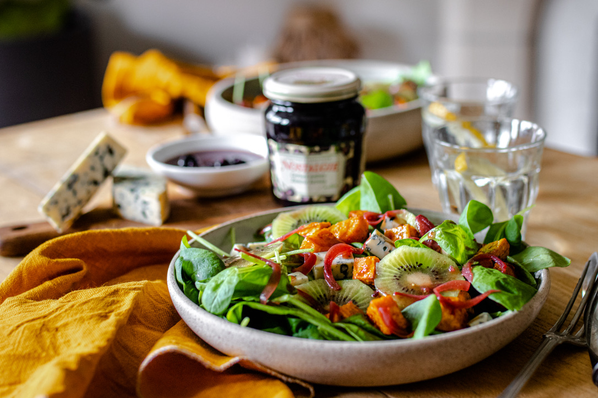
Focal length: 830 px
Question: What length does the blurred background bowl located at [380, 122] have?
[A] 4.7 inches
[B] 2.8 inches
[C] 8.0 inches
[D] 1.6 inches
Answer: [C]

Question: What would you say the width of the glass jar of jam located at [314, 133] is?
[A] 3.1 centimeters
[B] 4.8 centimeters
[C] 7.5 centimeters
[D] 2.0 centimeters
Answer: [C]

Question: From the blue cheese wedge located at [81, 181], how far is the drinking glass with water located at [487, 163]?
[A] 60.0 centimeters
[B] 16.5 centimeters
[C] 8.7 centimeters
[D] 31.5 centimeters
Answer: [D]

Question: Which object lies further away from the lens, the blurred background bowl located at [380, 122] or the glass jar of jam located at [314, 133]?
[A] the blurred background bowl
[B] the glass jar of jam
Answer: [A]

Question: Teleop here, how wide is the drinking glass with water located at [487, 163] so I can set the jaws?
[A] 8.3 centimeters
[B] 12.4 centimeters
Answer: [A]

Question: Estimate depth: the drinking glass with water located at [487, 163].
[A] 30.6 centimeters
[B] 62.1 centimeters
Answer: [B]

